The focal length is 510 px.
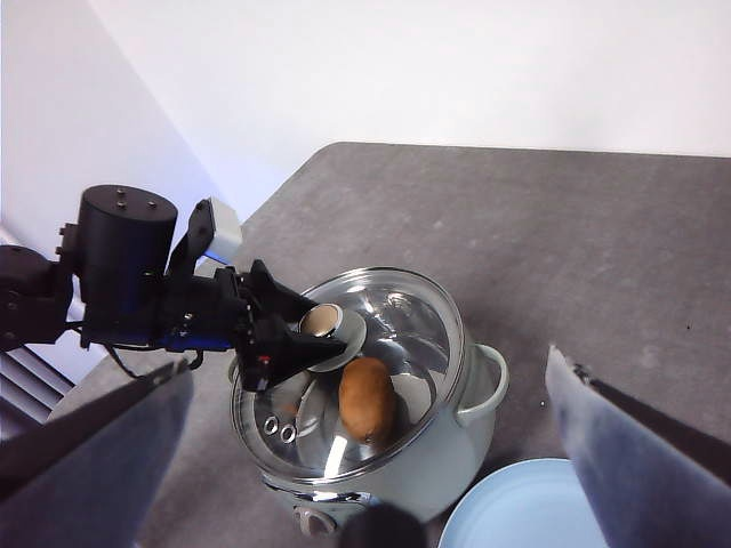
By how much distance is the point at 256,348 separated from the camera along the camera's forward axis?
405 mm

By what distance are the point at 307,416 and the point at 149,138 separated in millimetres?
1185

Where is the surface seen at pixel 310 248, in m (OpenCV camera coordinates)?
(-0.113, -0.042, 0.901)

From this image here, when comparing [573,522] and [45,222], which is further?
[45,222]

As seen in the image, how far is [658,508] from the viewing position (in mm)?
92

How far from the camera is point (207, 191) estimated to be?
5.363 feet

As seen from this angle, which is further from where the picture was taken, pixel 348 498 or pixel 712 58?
pixel 712 58

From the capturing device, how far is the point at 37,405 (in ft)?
4.621

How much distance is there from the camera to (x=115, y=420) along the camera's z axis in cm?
9.4

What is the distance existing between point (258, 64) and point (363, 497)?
0.976 metres

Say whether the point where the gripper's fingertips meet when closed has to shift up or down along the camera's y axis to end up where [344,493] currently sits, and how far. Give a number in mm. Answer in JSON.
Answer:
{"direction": "down", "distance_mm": 151}

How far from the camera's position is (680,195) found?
0.666 metres

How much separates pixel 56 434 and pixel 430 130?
0.949 m

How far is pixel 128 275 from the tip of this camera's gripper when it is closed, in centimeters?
26.9

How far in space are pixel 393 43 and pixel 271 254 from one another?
42.0 centimetres

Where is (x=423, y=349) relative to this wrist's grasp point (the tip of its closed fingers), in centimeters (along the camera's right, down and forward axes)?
(5.4, 6.0, 43.5)

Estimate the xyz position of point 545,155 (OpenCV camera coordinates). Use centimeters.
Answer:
(27.6, -18.8, 83.4)

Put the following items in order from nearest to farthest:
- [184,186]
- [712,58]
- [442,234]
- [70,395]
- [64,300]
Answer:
[64,300], [712,58], [442,234], [70,395], [184,186]

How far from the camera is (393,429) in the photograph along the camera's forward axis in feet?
1.697

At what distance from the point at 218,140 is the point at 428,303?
1.150 meters

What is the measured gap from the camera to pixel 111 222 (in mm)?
325

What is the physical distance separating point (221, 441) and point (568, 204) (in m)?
0.571

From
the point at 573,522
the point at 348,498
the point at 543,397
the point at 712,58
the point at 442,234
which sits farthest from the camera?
the point at 442,234

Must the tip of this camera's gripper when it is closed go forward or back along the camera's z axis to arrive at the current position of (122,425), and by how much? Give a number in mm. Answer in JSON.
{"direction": "back", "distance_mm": 37}

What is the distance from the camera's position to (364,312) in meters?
0.578

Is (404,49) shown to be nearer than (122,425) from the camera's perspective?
No

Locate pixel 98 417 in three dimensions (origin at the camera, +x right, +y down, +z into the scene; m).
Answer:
(-0.050, 0.026, 0.094)
